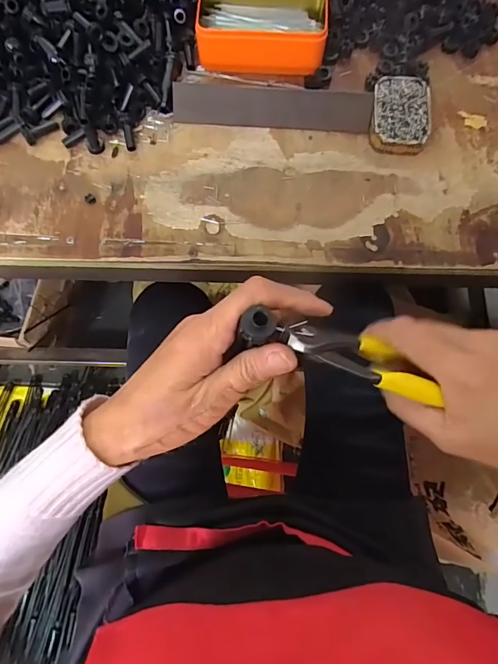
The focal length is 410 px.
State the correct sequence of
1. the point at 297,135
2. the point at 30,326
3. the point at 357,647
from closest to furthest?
the point at 357,647, the point at 297,135, the point at 30,326

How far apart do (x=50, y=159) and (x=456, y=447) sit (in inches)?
18.45

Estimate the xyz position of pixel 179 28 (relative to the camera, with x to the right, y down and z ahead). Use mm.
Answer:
(-80, -350, 469)

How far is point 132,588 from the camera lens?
1.347ft

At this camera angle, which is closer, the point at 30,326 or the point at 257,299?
the point at 257,299

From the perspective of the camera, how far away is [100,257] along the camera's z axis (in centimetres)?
41.3

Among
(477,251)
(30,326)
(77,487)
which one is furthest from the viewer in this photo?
(30,326)

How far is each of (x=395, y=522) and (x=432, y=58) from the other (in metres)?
0.546

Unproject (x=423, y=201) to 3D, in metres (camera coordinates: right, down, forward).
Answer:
(0.185, -0.138, 0.431)

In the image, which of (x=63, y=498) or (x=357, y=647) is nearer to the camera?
(x=357, y=647)

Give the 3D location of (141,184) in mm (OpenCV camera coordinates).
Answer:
(-115, -158, 435)

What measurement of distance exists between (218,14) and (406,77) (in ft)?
0.748

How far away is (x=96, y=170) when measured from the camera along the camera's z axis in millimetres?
438

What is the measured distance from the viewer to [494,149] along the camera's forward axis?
1.456ft

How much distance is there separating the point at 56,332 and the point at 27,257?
700 millimetres

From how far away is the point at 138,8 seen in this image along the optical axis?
1.511 ft

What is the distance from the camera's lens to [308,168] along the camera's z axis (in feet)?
1.453

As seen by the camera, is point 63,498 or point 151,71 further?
point 151,71

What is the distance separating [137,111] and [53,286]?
64.5 cm

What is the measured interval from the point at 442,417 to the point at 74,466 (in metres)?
0.216

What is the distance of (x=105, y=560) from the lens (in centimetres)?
42.8

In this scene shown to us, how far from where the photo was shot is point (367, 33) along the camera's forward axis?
47.6cm

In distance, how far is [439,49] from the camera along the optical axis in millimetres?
482
